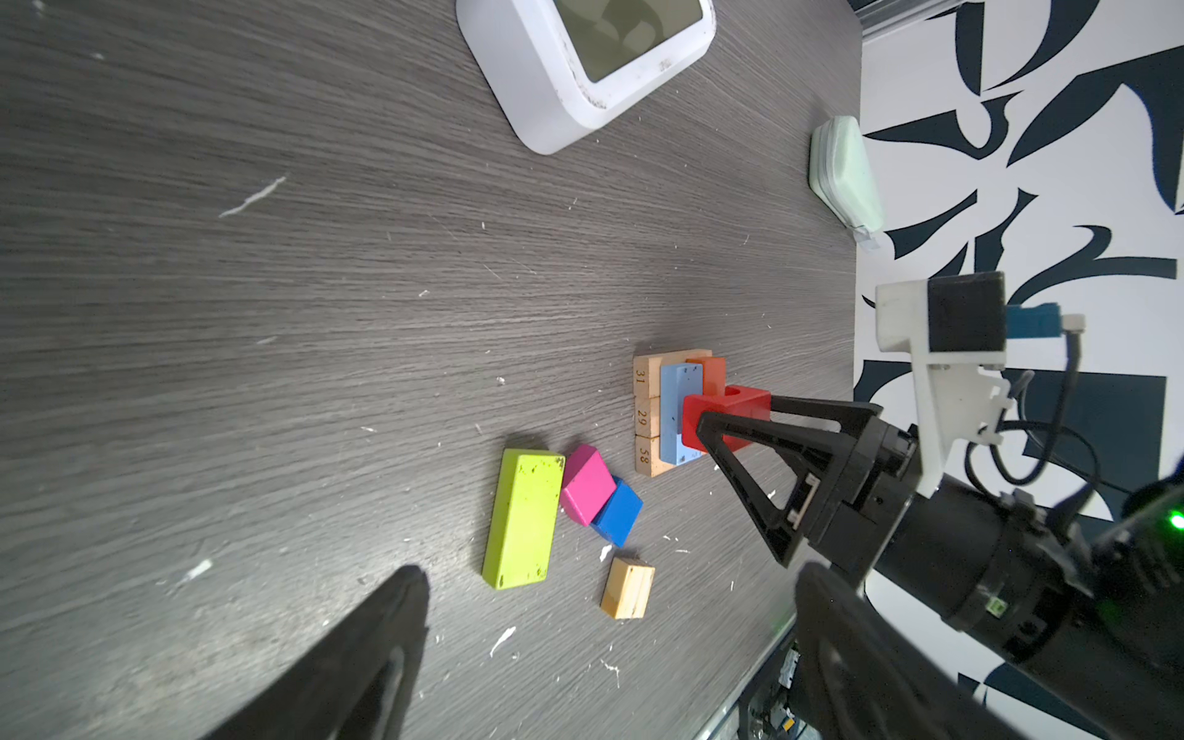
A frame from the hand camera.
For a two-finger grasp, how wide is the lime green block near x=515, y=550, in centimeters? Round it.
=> 3
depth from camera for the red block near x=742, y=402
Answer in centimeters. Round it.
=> 24
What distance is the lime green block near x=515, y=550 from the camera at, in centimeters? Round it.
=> 20
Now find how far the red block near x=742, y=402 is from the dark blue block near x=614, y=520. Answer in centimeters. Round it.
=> 10
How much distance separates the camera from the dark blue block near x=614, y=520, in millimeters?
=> 250
